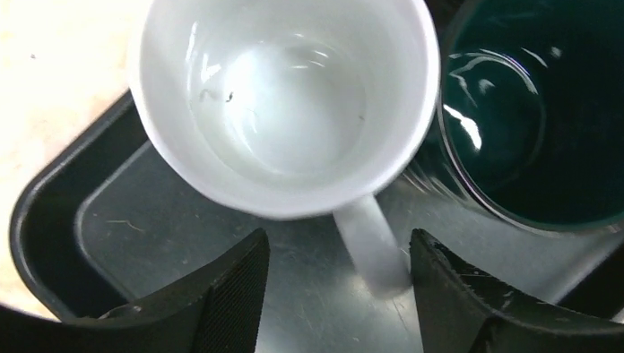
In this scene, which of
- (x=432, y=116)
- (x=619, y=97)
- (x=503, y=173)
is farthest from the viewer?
(x=503, y=173)

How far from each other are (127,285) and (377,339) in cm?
13.4

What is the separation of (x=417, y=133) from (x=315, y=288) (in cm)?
12.1

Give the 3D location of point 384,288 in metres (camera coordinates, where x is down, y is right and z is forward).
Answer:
(0.038, 0.024, 0.128)

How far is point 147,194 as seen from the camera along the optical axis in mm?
202

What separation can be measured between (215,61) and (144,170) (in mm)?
92

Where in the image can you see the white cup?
(284, 90)

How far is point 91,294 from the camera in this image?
0.194 m

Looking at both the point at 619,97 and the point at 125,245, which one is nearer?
the point at 619,97

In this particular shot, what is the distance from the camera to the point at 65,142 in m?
0.203

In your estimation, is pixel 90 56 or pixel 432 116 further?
pixel 90 56

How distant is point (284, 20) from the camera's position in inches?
5.52

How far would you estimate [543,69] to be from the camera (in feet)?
0.556

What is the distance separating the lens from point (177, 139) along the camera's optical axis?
0.374ft

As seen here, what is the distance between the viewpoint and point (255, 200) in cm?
11.3

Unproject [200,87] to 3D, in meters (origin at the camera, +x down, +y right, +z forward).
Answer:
(-0.029, -0.036, 0.129)

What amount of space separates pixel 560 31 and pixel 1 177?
26.7 centimetres

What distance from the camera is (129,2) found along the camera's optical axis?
0.199 meters
